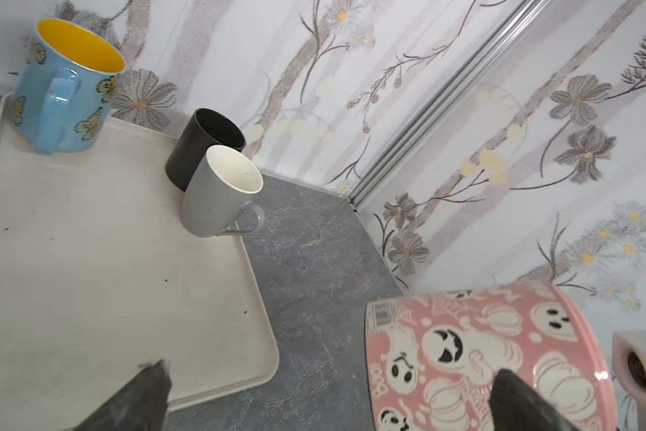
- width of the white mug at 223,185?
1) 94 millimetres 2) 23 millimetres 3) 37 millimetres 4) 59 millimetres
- 1
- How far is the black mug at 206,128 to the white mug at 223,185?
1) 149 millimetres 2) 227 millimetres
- 1
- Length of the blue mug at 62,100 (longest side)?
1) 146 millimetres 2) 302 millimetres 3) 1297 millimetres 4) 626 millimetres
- 1
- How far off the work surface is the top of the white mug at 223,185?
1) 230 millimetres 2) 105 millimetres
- 2
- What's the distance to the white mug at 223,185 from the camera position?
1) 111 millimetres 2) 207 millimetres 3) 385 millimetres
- 3
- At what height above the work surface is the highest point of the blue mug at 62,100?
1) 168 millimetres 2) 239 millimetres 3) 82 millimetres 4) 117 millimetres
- 4
